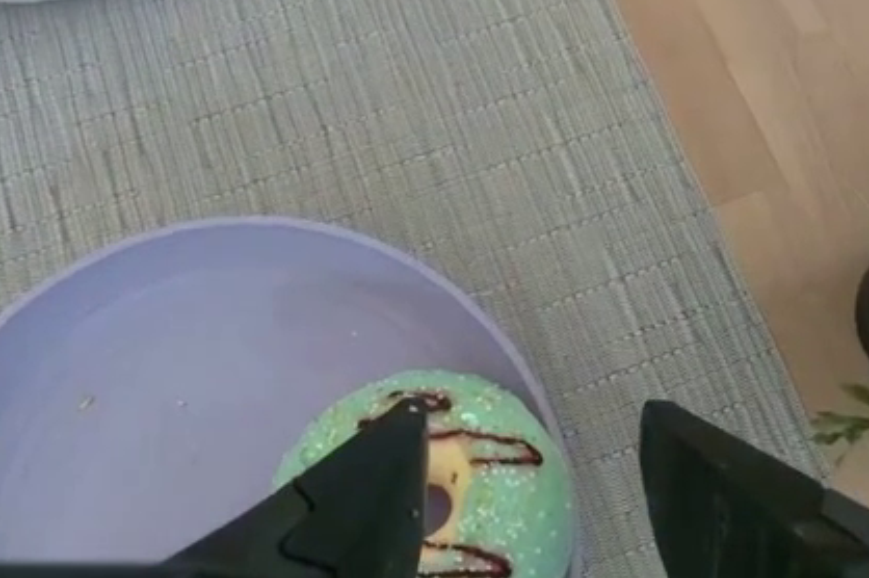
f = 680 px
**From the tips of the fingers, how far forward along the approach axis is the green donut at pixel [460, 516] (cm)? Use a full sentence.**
The gripper's remaining advance to be level with the green donut at pixel [460, 516] is 5.2 centimetres.

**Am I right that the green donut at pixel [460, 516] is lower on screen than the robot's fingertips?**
Yes.

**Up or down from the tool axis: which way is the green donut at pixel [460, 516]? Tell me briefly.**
Move down.

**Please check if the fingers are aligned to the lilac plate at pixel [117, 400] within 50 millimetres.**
No

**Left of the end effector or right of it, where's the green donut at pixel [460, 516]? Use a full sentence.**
Relative to the gripper, the green donut at pixel [460, 516] is on the left.

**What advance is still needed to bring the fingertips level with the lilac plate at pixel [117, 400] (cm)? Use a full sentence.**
Counting only the direction the gripper points, the lilac plate at pixel [117, 400] is ahead of the jaw tips by 10.2 centimetres.

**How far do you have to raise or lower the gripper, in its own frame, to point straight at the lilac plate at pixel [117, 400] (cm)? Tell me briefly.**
Shift 3.9 centimetres down.

